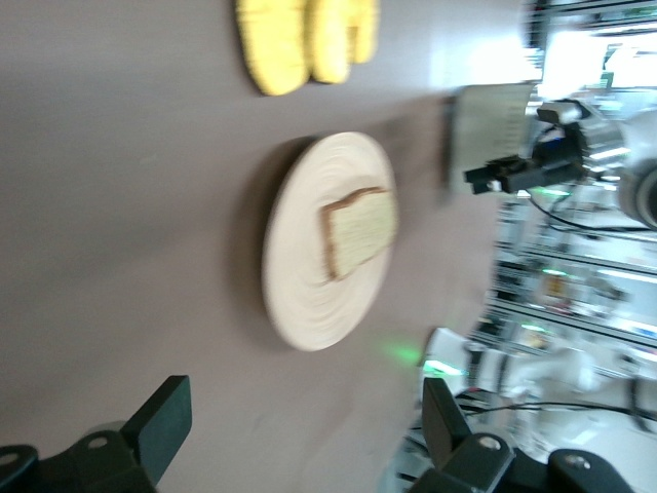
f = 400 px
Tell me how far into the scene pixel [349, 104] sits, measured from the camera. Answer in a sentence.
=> Measured from the camera, pixel [349, 104] is 58.0 cm away.
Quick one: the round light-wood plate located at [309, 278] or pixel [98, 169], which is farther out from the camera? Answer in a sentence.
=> Out of pixel [98, 169] and the round light-wood plate located at [309, 278], the one further from the camera is the round light-wood plate located at [309, 278].
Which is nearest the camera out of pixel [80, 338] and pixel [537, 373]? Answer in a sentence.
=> Of pixel [80, 338] and pixel [537, 373], the shallower in depth is pixel [80, 338].
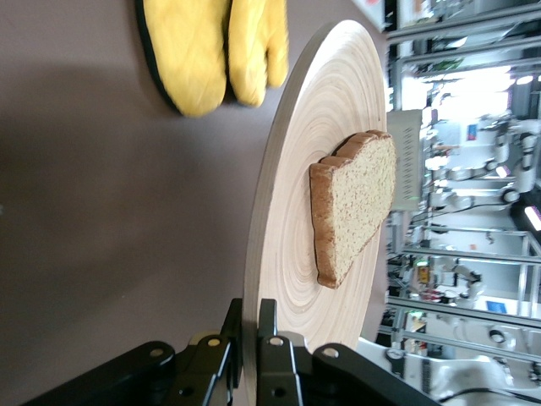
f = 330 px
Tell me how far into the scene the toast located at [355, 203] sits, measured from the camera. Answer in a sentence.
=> Measured from the camera, the toast located at [355, 203] is 27.4 cm away.
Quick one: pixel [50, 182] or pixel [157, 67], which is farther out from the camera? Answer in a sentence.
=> Out of pixel [157, 67] and pixel [50, 182], the one further from the camera is pixel [157, 67].
